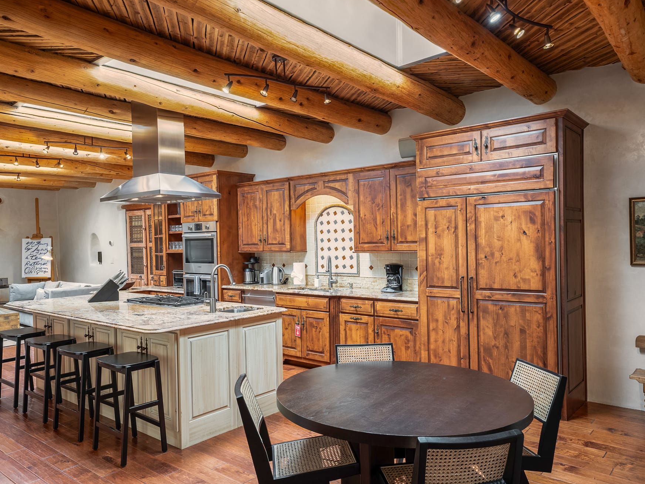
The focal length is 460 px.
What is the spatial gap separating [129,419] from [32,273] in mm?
8258

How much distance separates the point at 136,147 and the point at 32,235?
7.86 meters

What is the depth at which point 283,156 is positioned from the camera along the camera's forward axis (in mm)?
6499

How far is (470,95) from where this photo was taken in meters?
4.78

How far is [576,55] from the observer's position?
378 centimetres

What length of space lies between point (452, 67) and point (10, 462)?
4485 mm

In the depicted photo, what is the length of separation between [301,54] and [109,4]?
119cm

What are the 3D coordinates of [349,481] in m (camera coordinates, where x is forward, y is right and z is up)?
(2.24, 0.13, -1.16)

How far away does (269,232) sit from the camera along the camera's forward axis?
20.4 feet

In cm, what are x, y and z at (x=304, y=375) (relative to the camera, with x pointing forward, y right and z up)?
(252, -10, -73)

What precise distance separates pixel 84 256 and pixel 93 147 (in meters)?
4.88

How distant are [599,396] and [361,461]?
3213 mm

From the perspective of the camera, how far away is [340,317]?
17.1 feet

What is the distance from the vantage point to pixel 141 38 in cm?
308

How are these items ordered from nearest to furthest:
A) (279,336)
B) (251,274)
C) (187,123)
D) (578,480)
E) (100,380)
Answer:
1. (578,480)
2. (100,380)
3. (279,336)
4. (187,123)
5. (251,274)

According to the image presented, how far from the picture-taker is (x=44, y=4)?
2.58 meters

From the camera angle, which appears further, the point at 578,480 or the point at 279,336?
the point at 279,336

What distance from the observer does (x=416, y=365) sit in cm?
270

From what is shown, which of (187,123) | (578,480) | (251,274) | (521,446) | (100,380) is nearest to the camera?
(521,446)

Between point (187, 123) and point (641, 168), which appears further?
point (187, 123)

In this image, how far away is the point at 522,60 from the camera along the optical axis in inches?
145

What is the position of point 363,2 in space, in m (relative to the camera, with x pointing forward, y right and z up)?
(3.36, 0.30, 1.73)

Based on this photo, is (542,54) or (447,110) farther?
(447,110)
